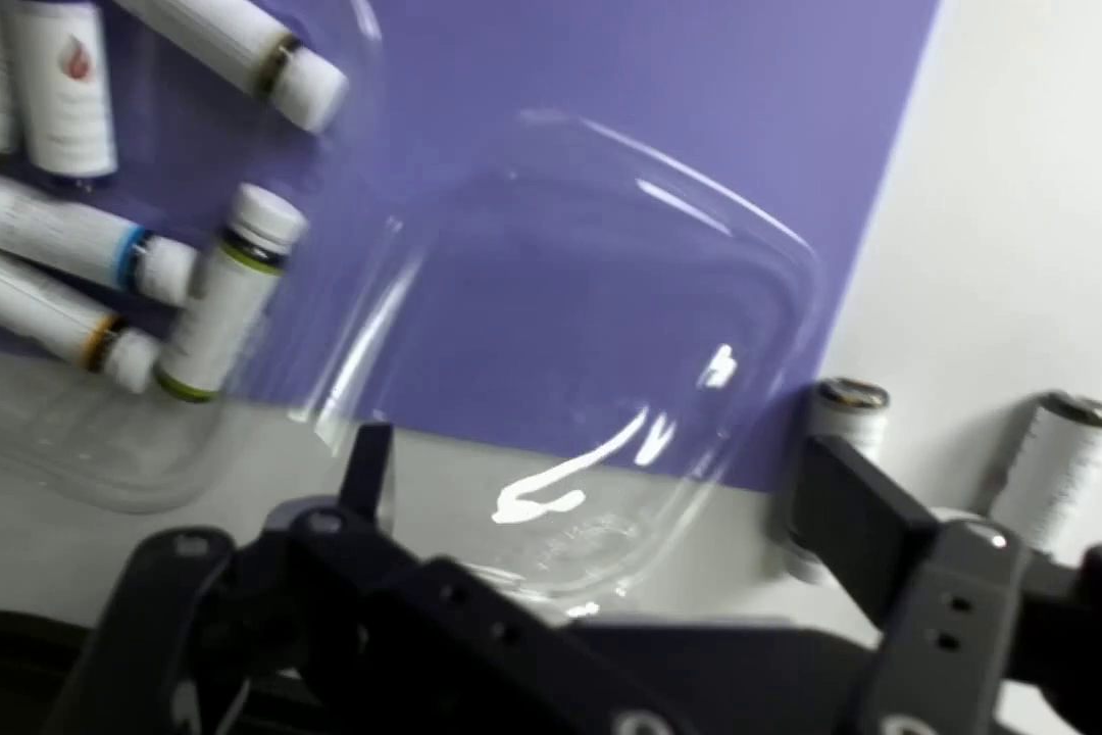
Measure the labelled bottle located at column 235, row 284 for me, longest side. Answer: 8.1 cm
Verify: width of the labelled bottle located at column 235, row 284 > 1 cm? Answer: Yes
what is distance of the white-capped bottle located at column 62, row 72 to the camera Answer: 22.4 cm
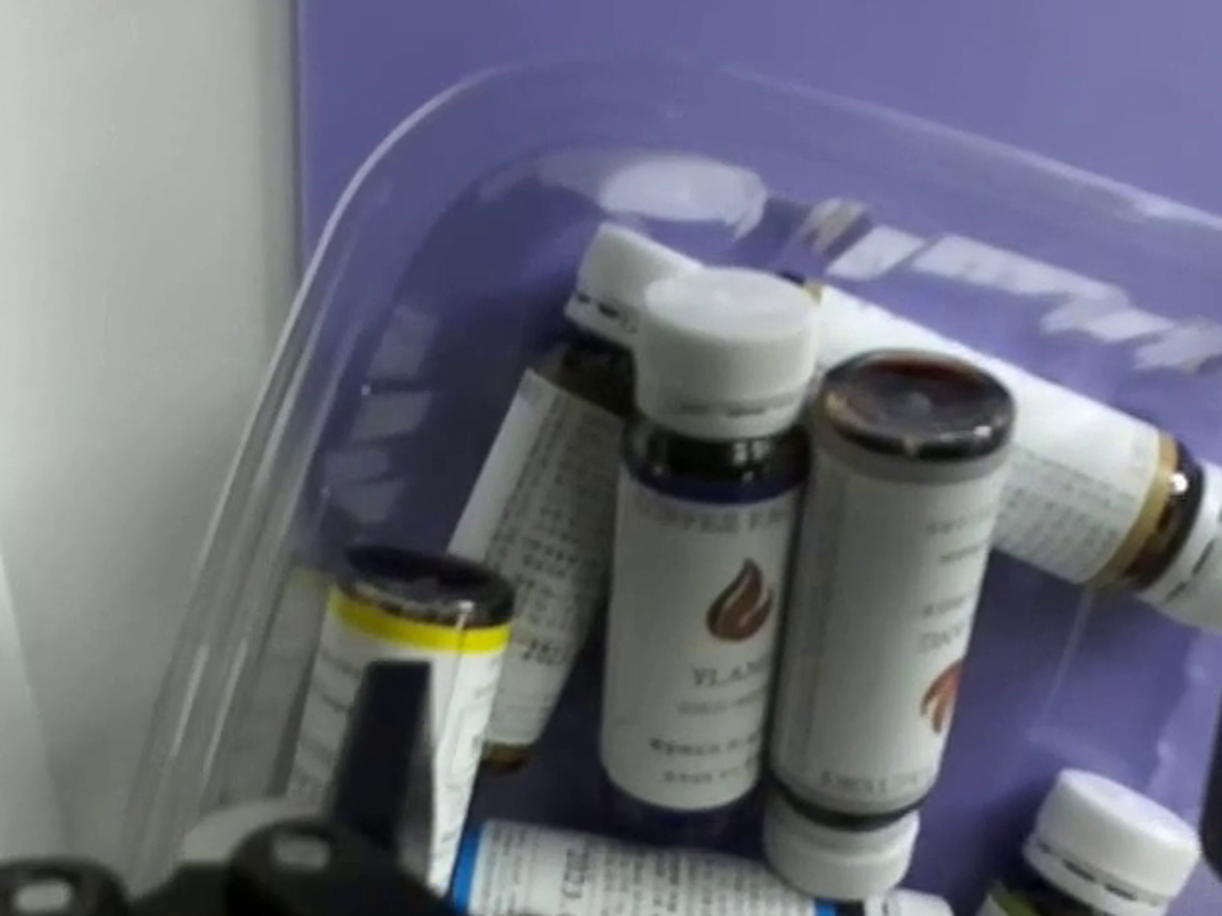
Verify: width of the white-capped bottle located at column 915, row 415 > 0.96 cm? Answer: Yes
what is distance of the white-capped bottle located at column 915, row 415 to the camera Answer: 17.3 cm
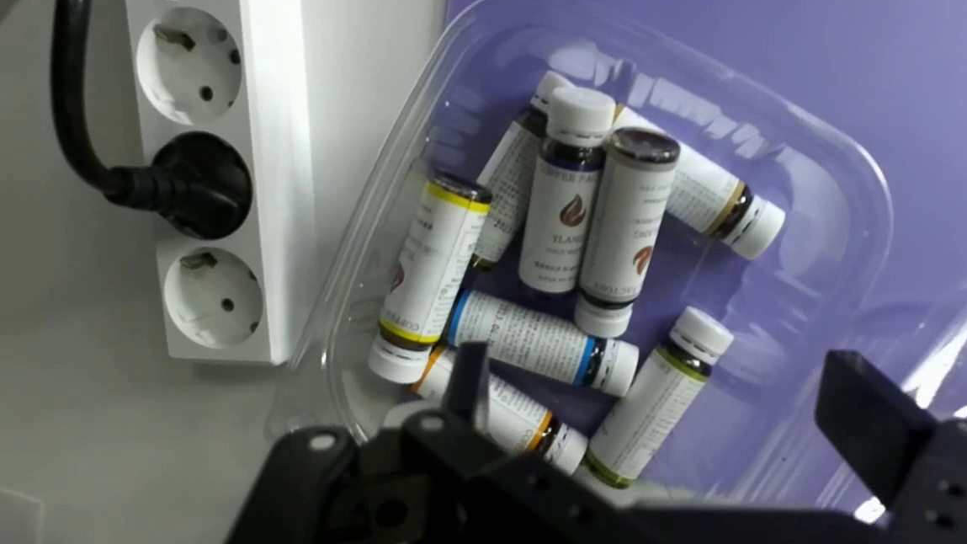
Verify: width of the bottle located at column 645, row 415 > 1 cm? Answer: Yes
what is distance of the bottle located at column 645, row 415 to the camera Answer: 24.4 cm
